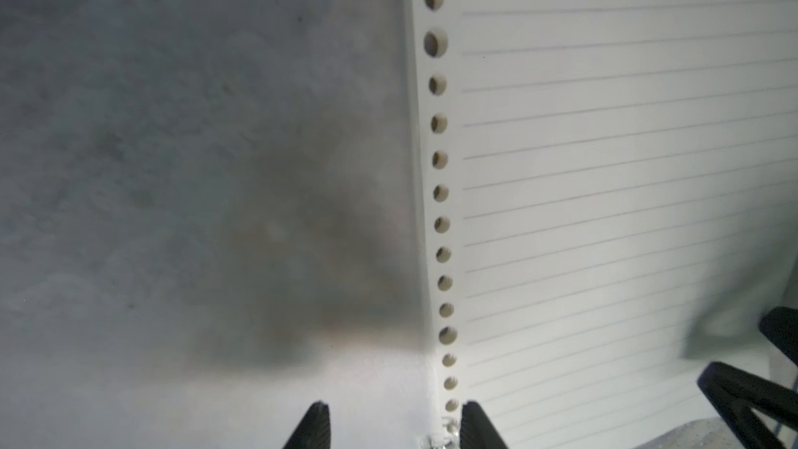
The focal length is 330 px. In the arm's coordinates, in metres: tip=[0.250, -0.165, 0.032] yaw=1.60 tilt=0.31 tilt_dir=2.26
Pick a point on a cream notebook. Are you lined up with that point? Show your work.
Cream notebook: pixel (632, 68)
Spot straight below the gripper: (376, 350)
Offset right in the picture ≈ 0.089 m
Offset up in the picture ≈ 0.091 m
Picture right, in the arm's axes = (cos(yaw), sin(yaw)) = (cos(1.60), sin(1.60)) = (-0.029, 1.000)
Picture up, in the arm's axes = (-sin(yaw), cos(yaw)) = (-1.000, -0.029)
Move = offset right * picture right + offset up * picture up = 0.089 * (-0.029, 1.000) + 0.091 * (-1.000, -0.029) = (-0.094, 0.086) m
Goal = tip + move = (0.250, -0.165) + (-0.094, 0.086) = (0.156, -0.079) m
Length of the move = sqrt((-0.094)^2 + 0.086^2) = 0.127 m
Lined up (within 0.02 m)? 0.127 >= 0.02, so no
